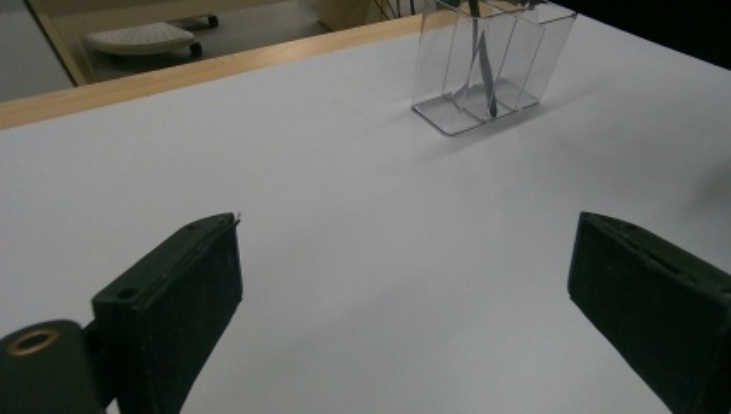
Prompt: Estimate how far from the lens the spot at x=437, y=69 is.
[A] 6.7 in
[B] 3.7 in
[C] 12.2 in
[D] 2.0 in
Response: C

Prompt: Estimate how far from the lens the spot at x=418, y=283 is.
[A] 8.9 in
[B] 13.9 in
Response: A

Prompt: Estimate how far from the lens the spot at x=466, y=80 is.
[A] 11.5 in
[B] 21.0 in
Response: A

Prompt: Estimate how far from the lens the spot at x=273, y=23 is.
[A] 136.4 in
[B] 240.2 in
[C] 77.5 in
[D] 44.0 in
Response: C

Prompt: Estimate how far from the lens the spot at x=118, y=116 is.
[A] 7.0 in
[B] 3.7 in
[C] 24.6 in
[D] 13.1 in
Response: D

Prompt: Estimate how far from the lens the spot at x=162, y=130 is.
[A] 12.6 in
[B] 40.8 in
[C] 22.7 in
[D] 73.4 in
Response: A

